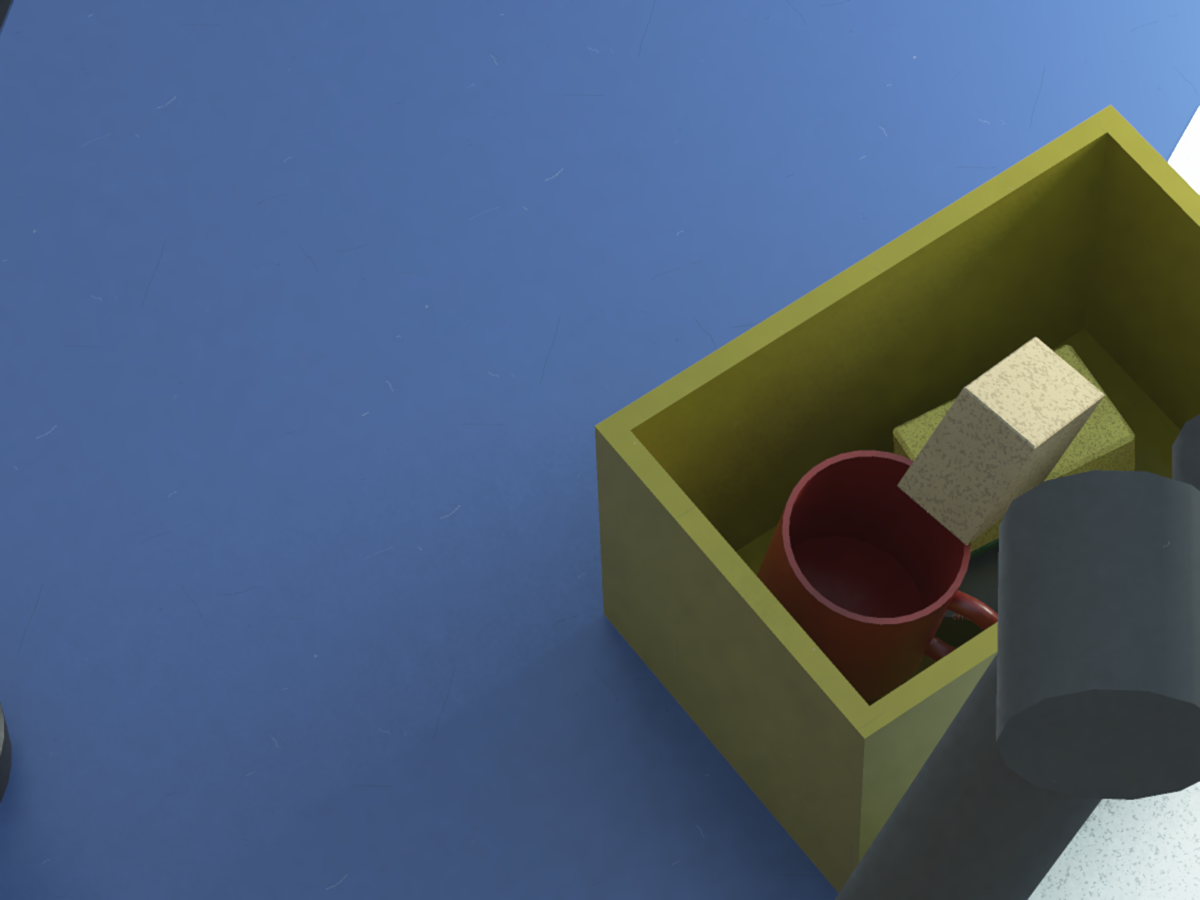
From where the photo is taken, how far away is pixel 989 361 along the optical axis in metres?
2.27

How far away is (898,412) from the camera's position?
7.357 feet

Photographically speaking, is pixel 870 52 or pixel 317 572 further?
pixel 870 52

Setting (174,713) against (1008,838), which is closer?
(1008,838)

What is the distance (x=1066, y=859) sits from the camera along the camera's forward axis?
2152 mm

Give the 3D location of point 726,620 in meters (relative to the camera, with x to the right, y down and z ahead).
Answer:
(0.057, 0.077, 2.072)

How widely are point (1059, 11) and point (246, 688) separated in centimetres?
57.3

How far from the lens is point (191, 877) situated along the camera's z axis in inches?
85.00

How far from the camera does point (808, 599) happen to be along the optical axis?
2.09m

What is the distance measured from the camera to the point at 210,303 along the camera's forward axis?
7.647 ft

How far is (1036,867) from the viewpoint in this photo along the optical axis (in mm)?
1748

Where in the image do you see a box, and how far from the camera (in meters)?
(1000,439), 2.059 meters

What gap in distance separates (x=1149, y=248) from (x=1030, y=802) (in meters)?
0.55

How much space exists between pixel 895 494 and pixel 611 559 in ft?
0.45

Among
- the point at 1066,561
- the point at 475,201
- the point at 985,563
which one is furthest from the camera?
the point at 475,201

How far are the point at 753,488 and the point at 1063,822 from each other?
0.52 m

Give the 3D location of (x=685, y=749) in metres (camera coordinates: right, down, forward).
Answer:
(0.041, 0.142, 2.189)

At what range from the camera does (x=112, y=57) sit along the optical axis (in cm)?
241.5
